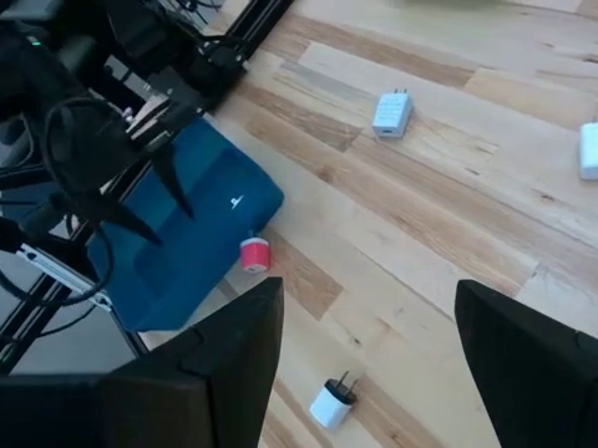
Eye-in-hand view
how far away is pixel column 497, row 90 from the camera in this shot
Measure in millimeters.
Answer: It's 434 mm away.
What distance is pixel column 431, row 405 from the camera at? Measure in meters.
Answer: The depth is 0.355 m.
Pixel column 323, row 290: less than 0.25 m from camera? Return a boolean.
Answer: False
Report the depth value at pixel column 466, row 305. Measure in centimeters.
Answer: Estimated at 9.5 cm.
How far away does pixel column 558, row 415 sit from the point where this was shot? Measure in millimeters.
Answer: Its depth is about 61 mm.
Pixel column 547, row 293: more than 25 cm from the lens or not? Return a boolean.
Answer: True
